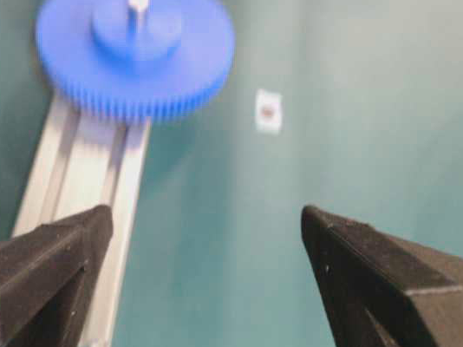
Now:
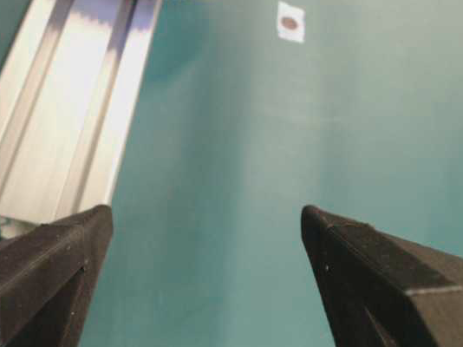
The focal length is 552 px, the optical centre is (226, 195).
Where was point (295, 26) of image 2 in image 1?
[273, 112]
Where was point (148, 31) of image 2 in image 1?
[141, 148]
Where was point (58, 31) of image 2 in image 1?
[66, 158]
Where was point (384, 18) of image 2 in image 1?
[356, 90]
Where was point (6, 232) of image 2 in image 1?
hidden
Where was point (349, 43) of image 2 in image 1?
[323, 121]
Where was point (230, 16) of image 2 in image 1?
[214, 111]
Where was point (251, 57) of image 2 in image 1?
[235, 149]
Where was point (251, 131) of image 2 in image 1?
[237, 221]
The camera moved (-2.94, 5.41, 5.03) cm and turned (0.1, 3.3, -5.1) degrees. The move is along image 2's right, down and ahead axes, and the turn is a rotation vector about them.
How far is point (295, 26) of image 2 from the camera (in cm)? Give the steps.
Match in image 1: (273, 112)
Lens distortion: small
With the camera's turn undone = (273, 112) rotated by (-0.1, -3.3, 5.1) degrees = (248, 116)
Shift in y = 116 − 26 = 90 px
Pixels from centre = 116 − 195 = -79 px
Depth = (focal length × move down − pixels from centre × move ahead) / shift = (552 × 5.41 − (-79) × 5.03) / 90 = (2986.32 − (-397.37)) / 90 = 3383.69 / 90 = 37.6 cm
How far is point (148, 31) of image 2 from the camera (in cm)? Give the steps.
Match in image 1: (141, 148)
Lens distortion: small
With the camera's turn undone = (141, 148) rotated by (-0.1, -3.3, 5.1) degrees = (113, 140)
Shift in y = 140 − 31 = 109 px
Pixels from centre = 140 − 195 = -55 px
Depth = (focal length × move down − pixels from centre × move ahead) / shift = (552 × 5.41 − (-55) × 5.03) / 109 = (2986.32 − (-276.65)) / 109 = 3262.97 / 109 = 29.9 cm
